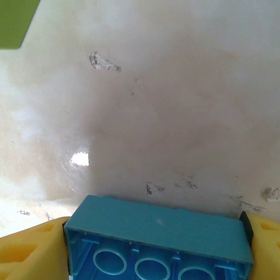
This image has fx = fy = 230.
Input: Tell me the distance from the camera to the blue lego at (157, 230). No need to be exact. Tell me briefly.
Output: Around 8 cm.
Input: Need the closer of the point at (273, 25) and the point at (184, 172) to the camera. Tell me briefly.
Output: The point at (273, 25), by the look of it.
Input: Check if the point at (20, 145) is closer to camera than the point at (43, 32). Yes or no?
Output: no
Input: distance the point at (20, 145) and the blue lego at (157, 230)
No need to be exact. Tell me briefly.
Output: Around 7 cm, point to point.
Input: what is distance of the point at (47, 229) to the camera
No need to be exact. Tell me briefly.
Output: 8 cm or so.
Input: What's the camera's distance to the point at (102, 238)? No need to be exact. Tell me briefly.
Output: About 9 cm from the camera.
